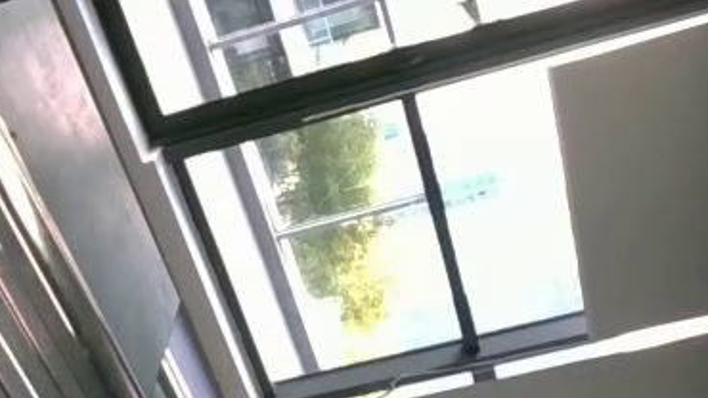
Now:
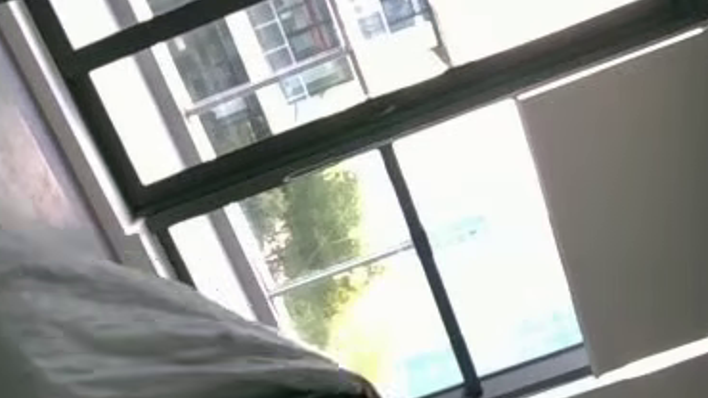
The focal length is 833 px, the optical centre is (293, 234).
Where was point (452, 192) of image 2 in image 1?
[470, 148]
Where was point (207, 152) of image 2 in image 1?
[228, 87]
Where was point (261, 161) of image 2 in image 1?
[280, 102]
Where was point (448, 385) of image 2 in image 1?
[446, 340]
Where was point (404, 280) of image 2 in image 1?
[413, 233]
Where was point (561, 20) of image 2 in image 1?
out of view
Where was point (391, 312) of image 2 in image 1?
[396, 264]
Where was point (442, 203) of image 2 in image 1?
[458, 159]
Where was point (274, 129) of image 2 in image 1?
[295, 70]
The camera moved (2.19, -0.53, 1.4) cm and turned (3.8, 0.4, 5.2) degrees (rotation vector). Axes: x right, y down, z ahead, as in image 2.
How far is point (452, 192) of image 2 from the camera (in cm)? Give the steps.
Match in image 1: (470, 148)
Lens distortion: small
Without the rotation = (470, 148) rotated by (-3.8, -0.4, -5.2) degrees = (457, 188)
Parallax in x = 457 - 452 = 5 px, too small to triangulate
Depth ≈ 306.0 cm
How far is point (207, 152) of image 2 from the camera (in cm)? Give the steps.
Match in image 1: (228, 87)
Lens distortion: small
Without the rotation = (228, 87) rotated by (-3.8, -0.4, -5.2) degrees = (212, 150)
Parallax in x = 212 - 207 = 5 px, too small to triangulate
Depth ≈ 303.0 cm
